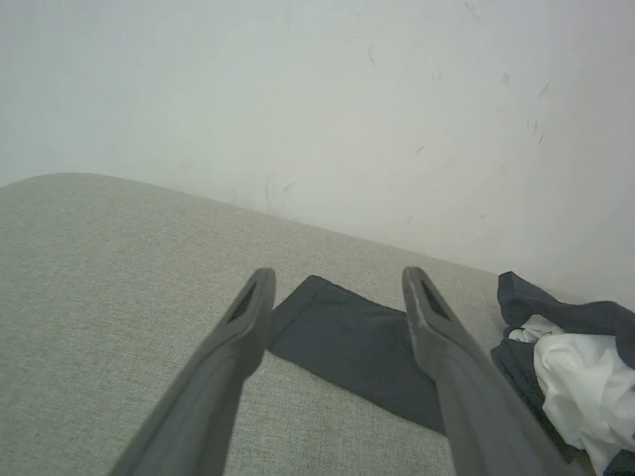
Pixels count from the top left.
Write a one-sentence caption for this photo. A robot gripper reaches toward a dark cloth laid on a grey-beige fabric surface beside a pale wall.
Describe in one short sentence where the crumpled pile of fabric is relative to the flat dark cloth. The crumpled pile is to the right of the flat dark cloth.
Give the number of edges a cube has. 12 edges
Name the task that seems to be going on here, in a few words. Folding laundry
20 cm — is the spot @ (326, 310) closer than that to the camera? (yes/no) no
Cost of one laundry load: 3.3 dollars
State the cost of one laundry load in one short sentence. One laundry load costs 3.3 dollars.
